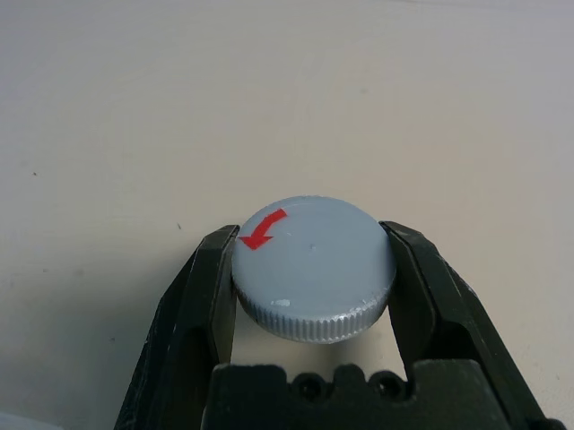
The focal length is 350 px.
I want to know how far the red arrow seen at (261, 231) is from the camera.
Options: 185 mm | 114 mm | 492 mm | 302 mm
114 mm
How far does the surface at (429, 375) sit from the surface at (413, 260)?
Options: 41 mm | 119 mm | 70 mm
41 mm
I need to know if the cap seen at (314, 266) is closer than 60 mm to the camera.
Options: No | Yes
No
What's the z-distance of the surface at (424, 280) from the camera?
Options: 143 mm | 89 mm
89 mm
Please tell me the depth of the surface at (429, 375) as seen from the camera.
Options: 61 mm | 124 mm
61 mm
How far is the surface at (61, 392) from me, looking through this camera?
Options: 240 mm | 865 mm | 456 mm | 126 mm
126 mm
